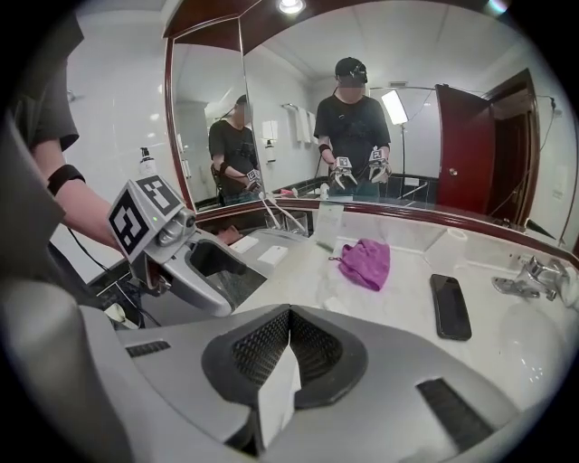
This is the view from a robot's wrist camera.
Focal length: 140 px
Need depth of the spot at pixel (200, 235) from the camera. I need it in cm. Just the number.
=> 19.3
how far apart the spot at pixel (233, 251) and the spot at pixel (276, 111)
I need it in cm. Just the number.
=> 129.2
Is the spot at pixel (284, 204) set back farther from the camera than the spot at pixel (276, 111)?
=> No.
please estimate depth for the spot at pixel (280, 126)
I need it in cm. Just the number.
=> 100.7
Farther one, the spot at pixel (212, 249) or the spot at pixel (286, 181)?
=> spot at pixel (286, 181)
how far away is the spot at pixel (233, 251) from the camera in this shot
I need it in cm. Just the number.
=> 23.2
